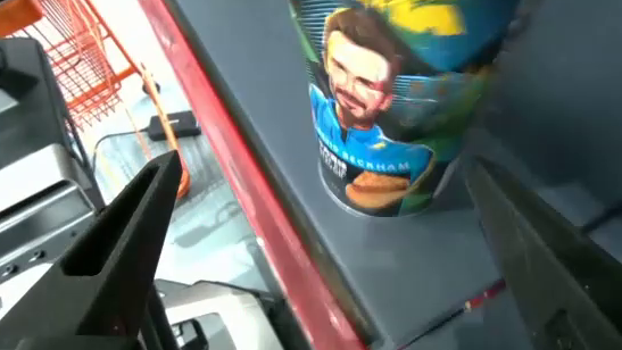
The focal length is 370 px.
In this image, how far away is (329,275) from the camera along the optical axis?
0.602 ft

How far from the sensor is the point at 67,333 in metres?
0.06

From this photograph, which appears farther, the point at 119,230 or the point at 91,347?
the point at 119,230

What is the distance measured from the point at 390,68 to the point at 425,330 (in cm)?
12.2

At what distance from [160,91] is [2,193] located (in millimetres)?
1078

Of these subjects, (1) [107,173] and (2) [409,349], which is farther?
(1) [107,173]

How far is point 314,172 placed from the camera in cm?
20.9

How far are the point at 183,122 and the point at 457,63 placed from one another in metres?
1.29

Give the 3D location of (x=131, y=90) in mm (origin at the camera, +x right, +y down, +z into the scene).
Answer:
(-691, -326, 1405)

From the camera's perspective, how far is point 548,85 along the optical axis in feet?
0.72

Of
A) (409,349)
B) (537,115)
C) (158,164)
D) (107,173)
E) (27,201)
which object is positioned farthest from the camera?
(107,173)

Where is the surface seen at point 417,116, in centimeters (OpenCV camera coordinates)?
(3.1, -1.7, 11.1)

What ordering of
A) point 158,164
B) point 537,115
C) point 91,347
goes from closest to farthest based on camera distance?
1. point 91,347
2. point 158,164
3. point 537,115

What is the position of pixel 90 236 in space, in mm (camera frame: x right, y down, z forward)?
(-49, 14, 82)

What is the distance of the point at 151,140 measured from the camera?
1.31m

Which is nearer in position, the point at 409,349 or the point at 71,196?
the point at 409,349

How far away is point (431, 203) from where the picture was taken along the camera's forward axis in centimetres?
19.3

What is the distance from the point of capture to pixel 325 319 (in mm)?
184

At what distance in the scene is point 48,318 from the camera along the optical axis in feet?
0.21

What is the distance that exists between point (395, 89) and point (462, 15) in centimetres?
2.6

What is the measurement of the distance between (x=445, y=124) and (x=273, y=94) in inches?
5.69

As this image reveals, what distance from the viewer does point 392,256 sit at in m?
0.18

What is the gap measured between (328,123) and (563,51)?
185 mm
